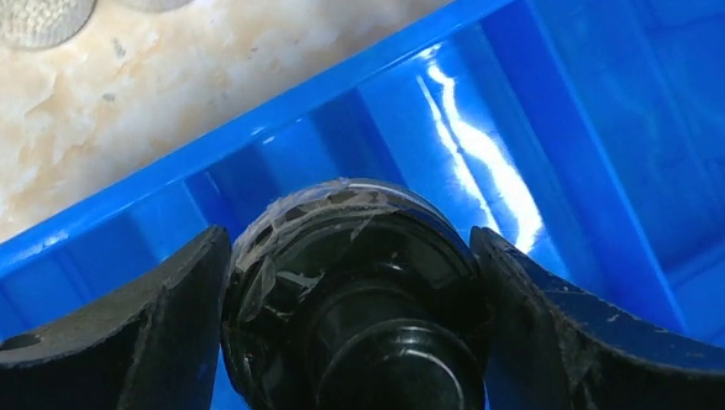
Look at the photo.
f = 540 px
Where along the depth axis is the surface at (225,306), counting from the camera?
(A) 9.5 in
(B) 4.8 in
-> B
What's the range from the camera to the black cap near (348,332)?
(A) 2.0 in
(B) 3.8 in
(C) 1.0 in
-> B
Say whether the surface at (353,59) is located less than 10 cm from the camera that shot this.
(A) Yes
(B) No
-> B
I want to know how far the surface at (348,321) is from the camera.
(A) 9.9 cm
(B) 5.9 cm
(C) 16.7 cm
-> A
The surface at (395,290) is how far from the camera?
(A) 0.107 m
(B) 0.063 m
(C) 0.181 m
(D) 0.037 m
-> A
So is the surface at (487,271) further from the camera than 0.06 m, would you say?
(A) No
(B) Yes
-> B
